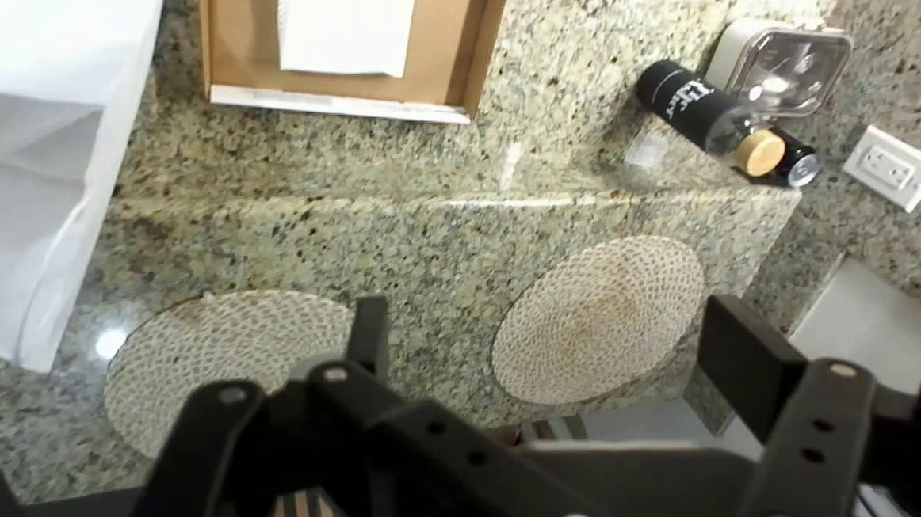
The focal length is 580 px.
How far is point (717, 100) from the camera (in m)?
0.71
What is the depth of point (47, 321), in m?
0.42
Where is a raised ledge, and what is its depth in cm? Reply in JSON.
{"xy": [421, 271], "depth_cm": 76.8}
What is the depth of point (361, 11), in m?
0.62
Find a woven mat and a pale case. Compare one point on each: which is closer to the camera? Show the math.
Woven mat: pixel (599, 321), depth ≈ 94.4 cm
Pale case: pixel (789, 68), depth ≈ 81.7 cm
Depths: 81.7 < 94.4
Closer: pale case
